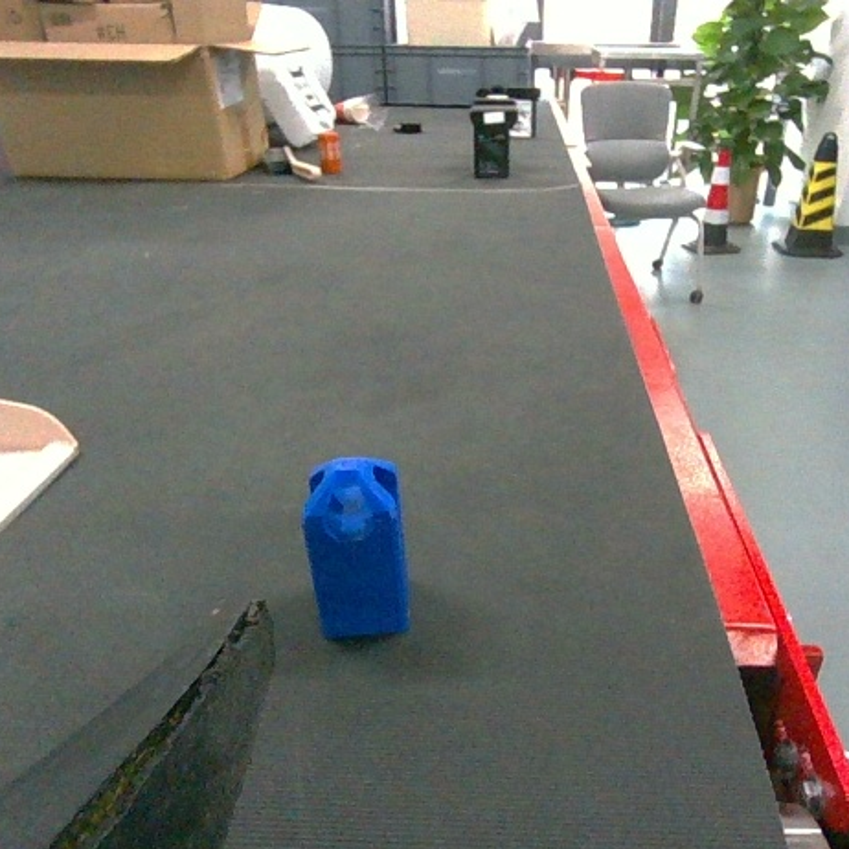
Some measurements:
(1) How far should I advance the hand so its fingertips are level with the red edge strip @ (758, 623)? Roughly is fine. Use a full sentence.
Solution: The remaining forward travel before the fingers are even with the red edge strip @ (758, 623) is 0.24 m.
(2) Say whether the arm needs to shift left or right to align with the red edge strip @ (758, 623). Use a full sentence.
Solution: To bring the tool in line with the red edge strip @ (758, 623), nudge it right.
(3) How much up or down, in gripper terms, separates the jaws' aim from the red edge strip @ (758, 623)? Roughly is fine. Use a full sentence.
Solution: In the end effector's frame, the red edge strip @ (758, 623)'s up/down displacement from the approach line is 0.22 m down.
